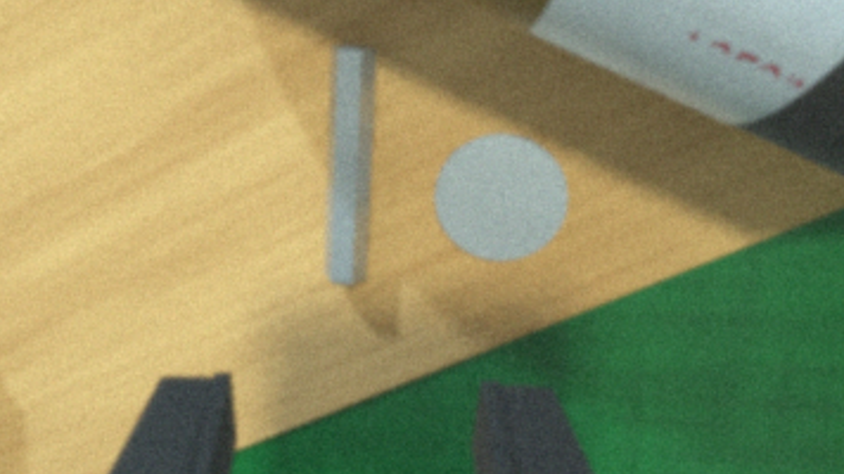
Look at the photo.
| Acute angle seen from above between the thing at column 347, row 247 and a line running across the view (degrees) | 86 deg |
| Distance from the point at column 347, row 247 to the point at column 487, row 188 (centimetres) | 3.0 centimetres |
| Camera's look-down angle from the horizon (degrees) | 70 deg |
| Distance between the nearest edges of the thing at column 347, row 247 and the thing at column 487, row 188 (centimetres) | 1.3 centimetres |
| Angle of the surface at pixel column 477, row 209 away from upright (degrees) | 90 deg |
